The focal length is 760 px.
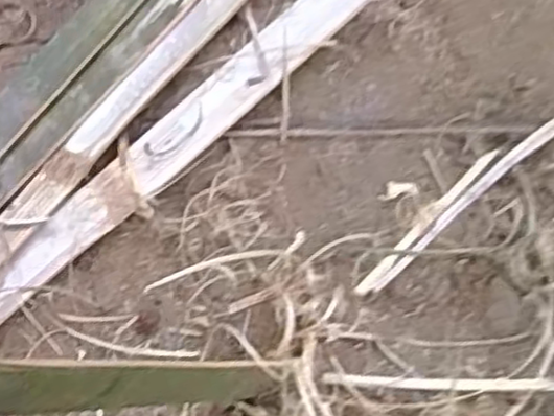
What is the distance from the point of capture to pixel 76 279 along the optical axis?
449 millimetres

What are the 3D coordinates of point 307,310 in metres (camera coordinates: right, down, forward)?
(0.016, 0.060, 0.451)

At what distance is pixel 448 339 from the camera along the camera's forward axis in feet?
1.547

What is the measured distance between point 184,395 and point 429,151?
240 millimetres

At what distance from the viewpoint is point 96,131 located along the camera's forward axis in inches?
18.59

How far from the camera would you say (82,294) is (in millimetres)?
444

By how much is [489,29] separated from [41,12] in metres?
0.313

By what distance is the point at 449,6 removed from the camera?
569mm

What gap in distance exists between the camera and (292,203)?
494 millimetres

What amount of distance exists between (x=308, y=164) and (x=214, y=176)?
0.063 meters

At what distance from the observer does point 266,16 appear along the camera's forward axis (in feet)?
1.727

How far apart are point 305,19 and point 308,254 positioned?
6.20 inches

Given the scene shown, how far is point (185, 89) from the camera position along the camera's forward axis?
1.636ft

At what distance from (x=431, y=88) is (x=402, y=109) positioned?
0.031 m

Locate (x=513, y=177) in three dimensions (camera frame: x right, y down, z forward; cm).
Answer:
(14.6, -1.9, 52.2)

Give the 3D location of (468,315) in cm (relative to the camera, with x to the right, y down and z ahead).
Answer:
(11.0, 6.4, 48.1)

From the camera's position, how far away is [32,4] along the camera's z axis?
1.691 feet
